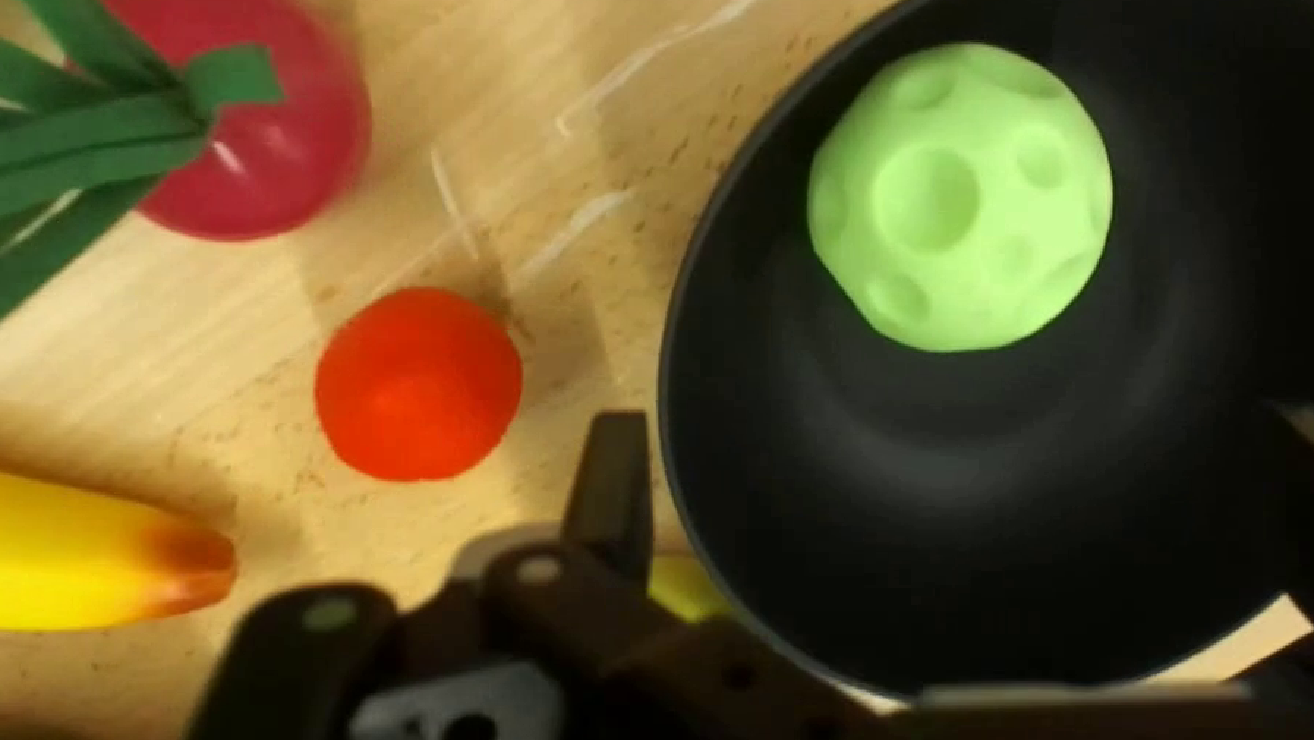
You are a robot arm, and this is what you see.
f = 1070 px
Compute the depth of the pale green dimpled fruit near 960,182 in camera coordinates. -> The photo places the pale green dimpled fruit near 960,182 at a depth of 8.2 in.
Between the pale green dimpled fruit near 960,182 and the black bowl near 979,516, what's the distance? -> Measured point to point, the pale green dimpled fruit near 960,182 and the black bowl near 979,516 are 4.6 in apart.
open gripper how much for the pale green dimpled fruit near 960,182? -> The span of the pale green dimpled fruit near 960,182 from edge to edge is 2.4 in.
